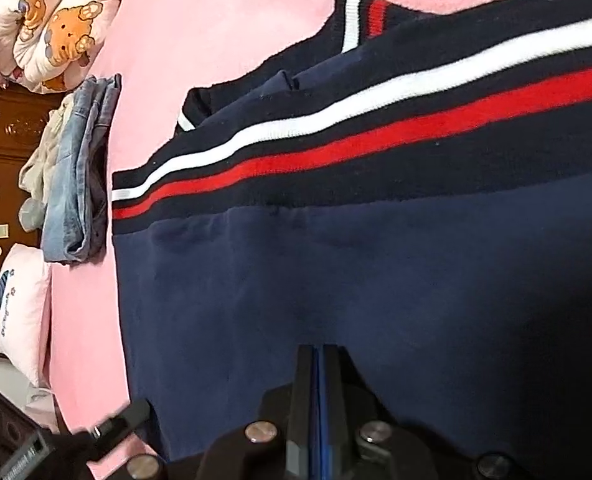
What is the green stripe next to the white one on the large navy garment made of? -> The stripe next to the white one is red, not green, and it looks like knitted fabric.
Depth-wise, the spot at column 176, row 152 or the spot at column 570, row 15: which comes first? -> the spot at column 570, row 15
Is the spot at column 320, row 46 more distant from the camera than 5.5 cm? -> yes
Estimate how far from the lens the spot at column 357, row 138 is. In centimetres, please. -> 11.0 cm
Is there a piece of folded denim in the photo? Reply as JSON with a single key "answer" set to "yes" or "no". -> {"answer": "yes"}
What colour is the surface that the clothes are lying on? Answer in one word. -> Pink
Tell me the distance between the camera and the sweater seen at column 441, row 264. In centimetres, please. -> 9.0 cm
